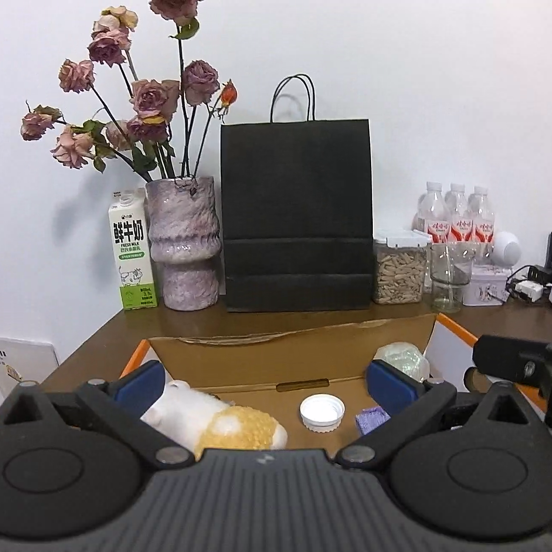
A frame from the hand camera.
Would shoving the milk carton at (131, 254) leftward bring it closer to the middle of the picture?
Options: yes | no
no

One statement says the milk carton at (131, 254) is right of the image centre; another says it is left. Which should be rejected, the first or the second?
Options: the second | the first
the first

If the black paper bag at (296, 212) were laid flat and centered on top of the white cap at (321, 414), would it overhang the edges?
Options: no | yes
yes

